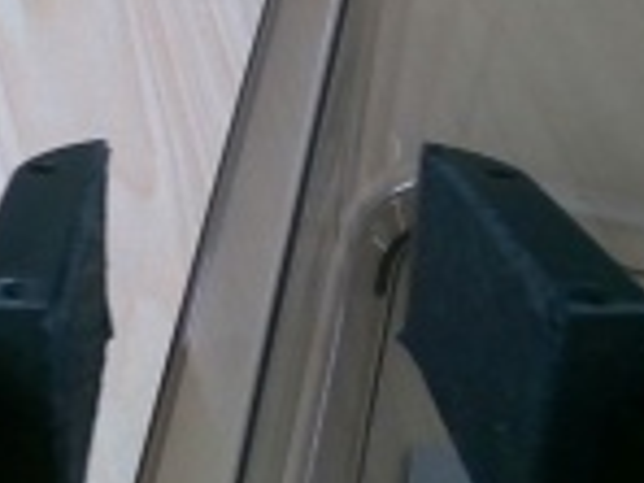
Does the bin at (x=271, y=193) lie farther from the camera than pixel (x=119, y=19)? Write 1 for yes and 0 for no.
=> 0
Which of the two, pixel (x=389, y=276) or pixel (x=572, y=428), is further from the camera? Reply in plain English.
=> Between pixel (x=389, y=276) and pixel (x=572, y=428), the more distant from the lens is pixel (x=389, y=276).
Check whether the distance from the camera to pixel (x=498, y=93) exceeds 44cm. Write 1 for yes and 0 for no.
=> 0
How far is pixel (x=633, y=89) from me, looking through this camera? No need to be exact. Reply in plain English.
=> The camera sees pixel (x=633, y=89) at a depth of 23cm.
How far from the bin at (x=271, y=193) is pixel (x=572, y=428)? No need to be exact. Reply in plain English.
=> The straight-line distance between pixel (x=572, y=428) and the bin at (x=271, y=193) is 5cm.
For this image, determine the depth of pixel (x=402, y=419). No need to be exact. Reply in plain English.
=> The distance between the lens and pixel (x=402, y=419) is 23cm.
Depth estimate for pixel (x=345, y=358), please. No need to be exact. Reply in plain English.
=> From the lens, pixel (x=345, y=358) is about 24cm away.
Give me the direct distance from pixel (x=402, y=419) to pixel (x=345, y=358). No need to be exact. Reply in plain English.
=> The real-world distance between pixel (x=402, y=419) and pixel (x=345, y=358) is approximately 2cm.
